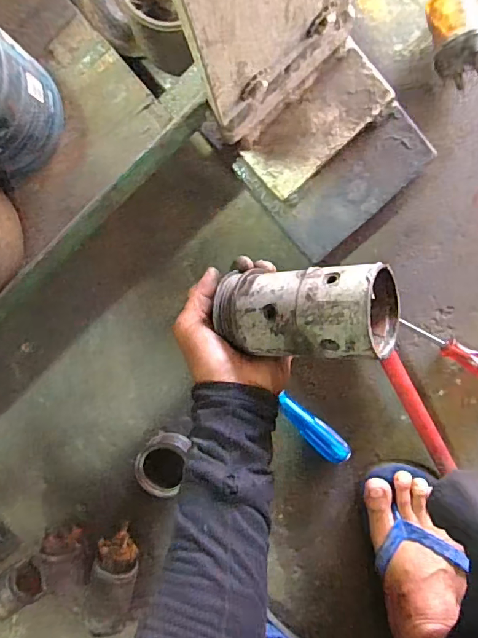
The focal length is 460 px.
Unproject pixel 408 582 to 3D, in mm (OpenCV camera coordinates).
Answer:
(179, 278, 463)

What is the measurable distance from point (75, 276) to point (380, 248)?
32.7 centimetres

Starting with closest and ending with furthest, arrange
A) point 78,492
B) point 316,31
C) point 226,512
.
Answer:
point 226,512 → point 316,31 → point 78,492

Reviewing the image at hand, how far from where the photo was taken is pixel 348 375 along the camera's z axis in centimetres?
51.1

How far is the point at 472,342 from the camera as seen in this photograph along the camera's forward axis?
1.631 feet

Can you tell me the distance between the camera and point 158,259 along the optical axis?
0.512 meters

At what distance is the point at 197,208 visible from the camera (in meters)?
0.510

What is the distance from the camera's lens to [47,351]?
53.1 cm

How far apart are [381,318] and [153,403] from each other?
0.285m

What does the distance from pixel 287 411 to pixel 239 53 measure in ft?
1.090

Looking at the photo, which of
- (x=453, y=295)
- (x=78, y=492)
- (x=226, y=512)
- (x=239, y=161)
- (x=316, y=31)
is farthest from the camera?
(x=78, y=492)

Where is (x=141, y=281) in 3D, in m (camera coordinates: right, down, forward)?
(-0.108, -0.041, 0.515)

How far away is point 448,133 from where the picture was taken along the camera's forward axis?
18.66 inches

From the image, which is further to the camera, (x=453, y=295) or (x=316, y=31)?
(x=453, y=295)

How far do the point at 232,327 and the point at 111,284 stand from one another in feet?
0.677

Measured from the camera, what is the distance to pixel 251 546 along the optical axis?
32.3 cm

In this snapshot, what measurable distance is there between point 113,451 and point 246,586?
270 millimetres

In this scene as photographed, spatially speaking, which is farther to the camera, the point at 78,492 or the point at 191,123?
the point at 78,492

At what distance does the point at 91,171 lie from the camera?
37.9 centimetres

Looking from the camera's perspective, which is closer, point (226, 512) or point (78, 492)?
point (226, 512)

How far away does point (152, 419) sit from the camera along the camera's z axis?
528 mm

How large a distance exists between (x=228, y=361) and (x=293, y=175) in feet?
0.624

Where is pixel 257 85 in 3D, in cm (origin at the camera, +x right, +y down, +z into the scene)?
(1.4, -17.3, 35.7)
